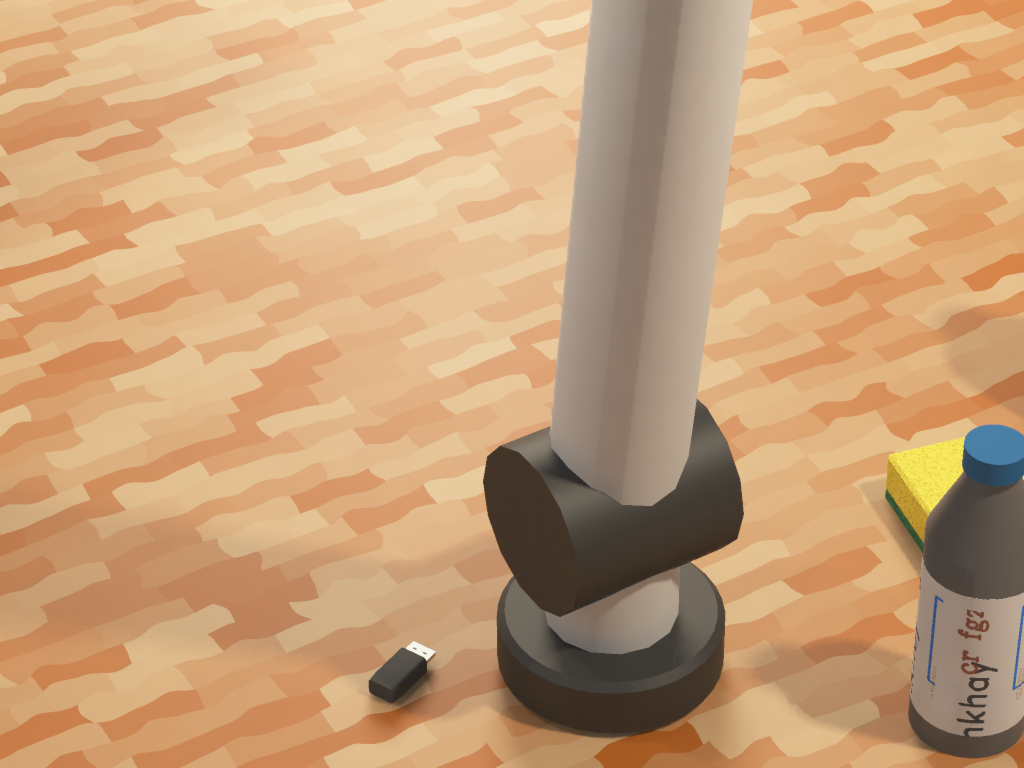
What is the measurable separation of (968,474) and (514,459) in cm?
21.7

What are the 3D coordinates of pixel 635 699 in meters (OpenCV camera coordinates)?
(0.061, 0.155, 1.572)

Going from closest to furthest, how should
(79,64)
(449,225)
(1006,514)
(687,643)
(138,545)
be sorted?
(1006,514) → (687,643) → (138,545) → (449,225) → (79,64)

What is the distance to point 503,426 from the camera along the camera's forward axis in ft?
5.851

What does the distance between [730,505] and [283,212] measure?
0.497 meters

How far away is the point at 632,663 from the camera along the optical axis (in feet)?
5.181

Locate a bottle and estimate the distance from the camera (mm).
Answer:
(973,605), 1513 mm

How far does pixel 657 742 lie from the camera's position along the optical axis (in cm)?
158.5

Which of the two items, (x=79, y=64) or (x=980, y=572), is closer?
(x=980, y=572)

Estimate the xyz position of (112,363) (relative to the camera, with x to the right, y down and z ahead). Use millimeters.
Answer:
(-229, -12, 1832)

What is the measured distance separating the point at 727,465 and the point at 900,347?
32.2cm

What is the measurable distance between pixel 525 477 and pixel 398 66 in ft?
1.999

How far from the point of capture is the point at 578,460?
59.48 inches

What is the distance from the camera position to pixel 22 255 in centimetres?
191.7

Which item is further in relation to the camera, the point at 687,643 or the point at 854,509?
the point at 854,509

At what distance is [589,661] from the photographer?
1.581m

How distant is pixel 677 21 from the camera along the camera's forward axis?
1317 mm

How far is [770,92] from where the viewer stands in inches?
80.72
